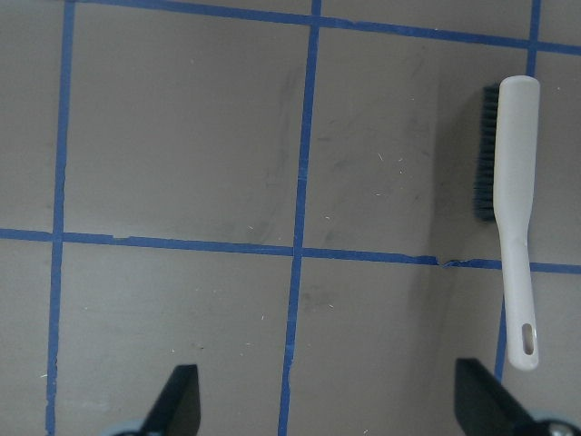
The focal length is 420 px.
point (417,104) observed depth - 17.3 inches
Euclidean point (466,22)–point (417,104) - 3.9 inches
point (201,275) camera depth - 17.3 inches
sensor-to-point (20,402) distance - 17.2 inches
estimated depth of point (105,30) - 16.2 inches
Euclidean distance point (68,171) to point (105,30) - 5.6 inches
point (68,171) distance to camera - 16.5 inches
